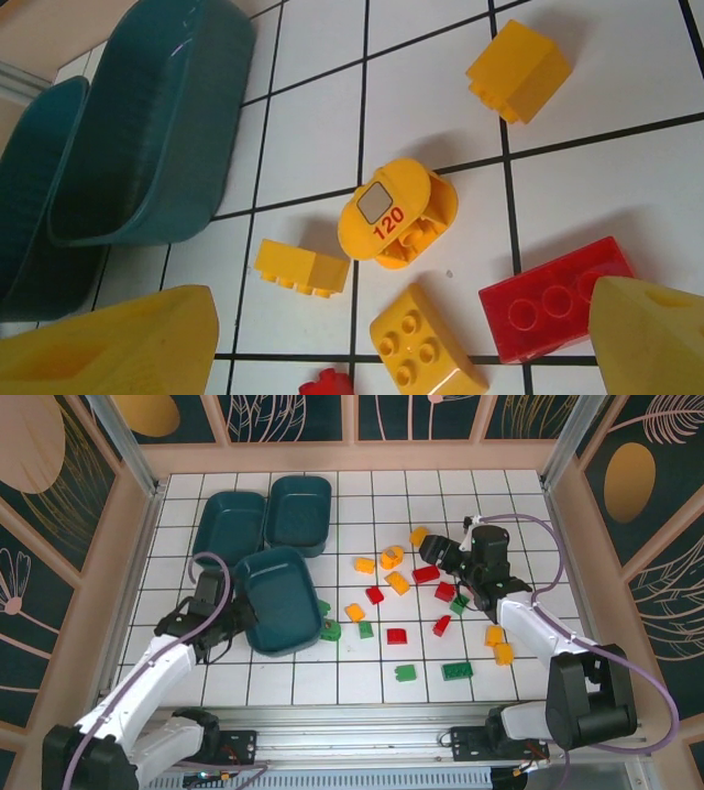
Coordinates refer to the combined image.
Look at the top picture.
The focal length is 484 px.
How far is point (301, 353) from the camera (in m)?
0.29
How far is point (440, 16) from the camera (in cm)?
33.0
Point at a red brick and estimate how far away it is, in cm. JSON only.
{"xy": [557, 303], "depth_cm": 20.0}
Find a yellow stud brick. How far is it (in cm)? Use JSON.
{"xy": [421, 349], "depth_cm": 22.6}
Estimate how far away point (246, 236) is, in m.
0.36
